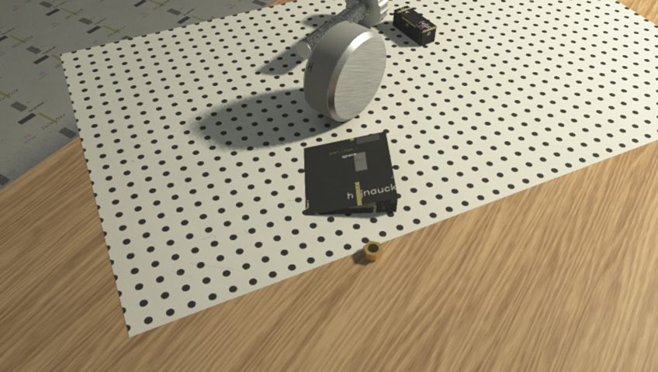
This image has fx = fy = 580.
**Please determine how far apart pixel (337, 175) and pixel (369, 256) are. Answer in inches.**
3.4 inches.

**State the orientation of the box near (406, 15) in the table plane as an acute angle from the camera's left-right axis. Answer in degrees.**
58°.

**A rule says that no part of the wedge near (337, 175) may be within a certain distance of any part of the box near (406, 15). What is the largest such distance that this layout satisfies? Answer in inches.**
6.5 inches.

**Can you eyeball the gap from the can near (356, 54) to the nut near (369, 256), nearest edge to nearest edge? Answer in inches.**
5.1 inches.

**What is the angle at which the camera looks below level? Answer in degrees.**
46°.

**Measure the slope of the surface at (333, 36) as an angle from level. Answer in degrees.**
16°.

